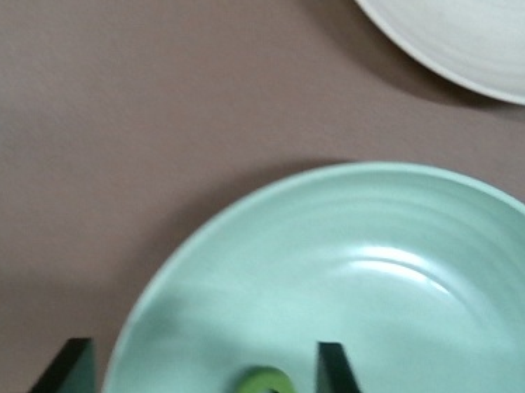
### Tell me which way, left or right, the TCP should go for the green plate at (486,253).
right

